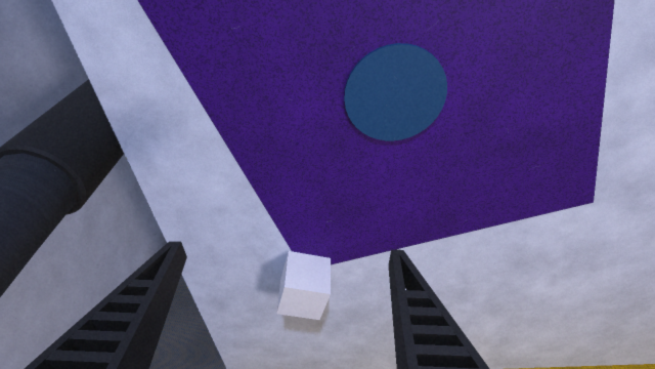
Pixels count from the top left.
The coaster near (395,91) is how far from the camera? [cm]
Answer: 33.2cm.
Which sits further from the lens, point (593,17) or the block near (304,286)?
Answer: The block near (304,286).
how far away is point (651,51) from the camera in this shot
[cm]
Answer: 31.5cm.
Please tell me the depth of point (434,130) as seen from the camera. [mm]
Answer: 360mm.
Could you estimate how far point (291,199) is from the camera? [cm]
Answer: 41.3cm.
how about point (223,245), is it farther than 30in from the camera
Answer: No.
